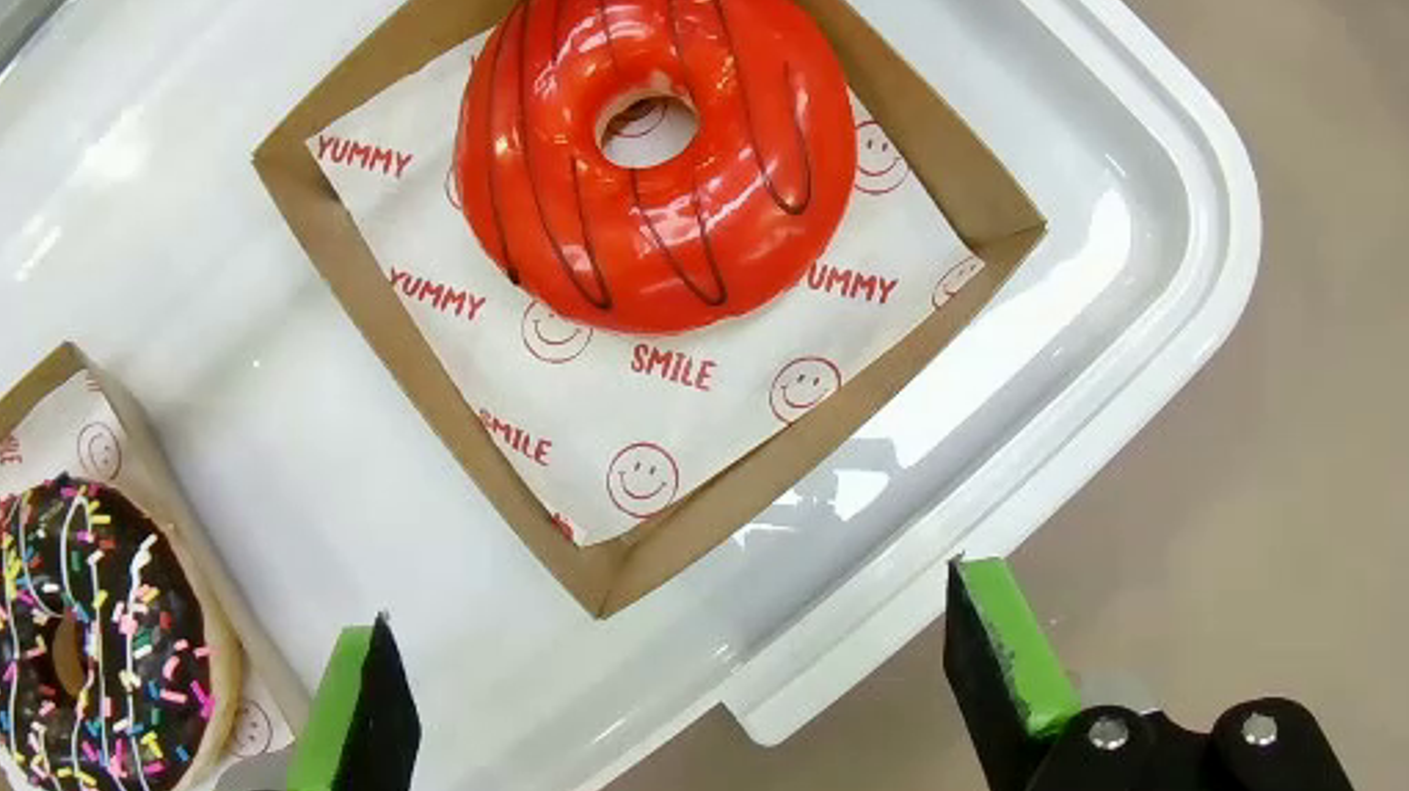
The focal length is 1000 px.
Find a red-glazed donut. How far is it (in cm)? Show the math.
Location: (674, 246)
Endpoints: (456, 144), (853, 144)
Size in the image = 853 - 456 = 397 px
Real size ≈ 9.0 cm
Depth = focal length · real size / size in the image = 1000 · 9.0 / 397 = 22.7 cm
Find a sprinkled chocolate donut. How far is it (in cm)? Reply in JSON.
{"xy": [97, 651], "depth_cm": 21.7}
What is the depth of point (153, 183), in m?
0.278
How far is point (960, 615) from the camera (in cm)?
12.7
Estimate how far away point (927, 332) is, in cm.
21.9
